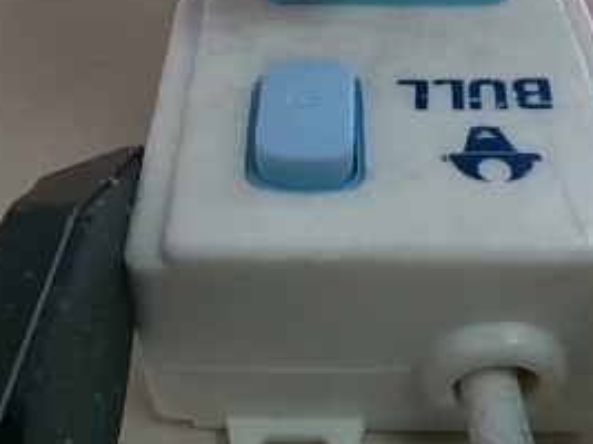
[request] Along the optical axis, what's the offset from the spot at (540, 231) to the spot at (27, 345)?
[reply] -0.9in
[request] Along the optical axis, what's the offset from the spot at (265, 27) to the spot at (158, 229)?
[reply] -0.9in
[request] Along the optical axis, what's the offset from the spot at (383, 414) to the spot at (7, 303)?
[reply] -1.4in
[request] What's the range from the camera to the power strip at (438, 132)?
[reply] 4.0in
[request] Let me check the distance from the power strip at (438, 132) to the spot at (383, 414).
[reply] 1.3in
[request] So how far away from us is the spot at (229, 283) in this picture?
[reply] 3.6in
